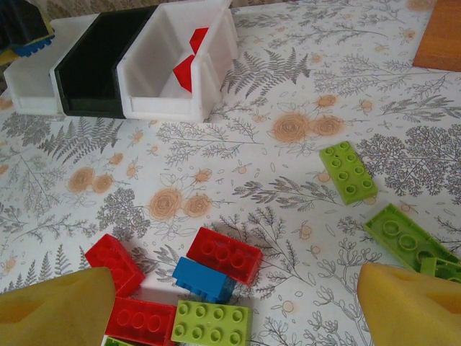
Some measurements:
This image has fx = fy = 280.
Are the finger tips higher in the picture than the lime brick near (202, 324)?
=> Yes
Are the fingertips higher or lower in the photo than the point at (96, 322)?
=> Higher
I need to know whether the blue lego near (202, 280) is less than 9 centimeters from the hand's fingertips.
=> No
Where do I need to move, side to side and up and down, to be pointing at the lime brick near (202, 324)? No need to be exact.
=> Left: 3 centimeters / down: 14 centimeters
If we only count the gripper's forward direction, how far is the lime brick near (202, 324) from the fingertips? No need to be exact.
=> 9 centimeters
